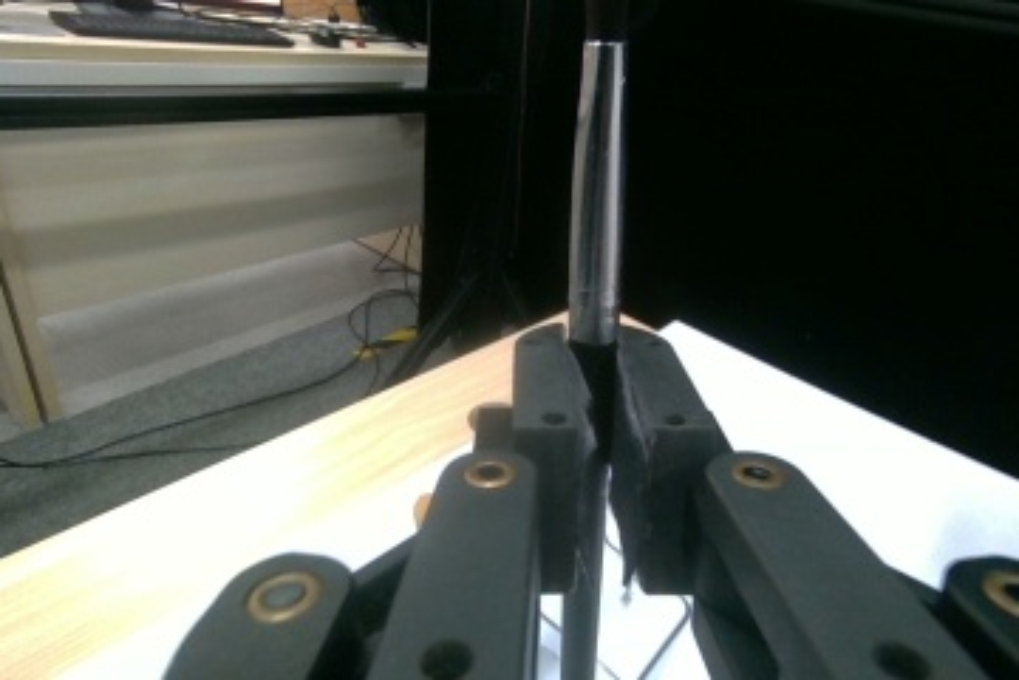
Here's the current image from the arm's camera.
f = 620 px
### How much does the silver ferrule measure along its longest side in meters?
0.044 m.

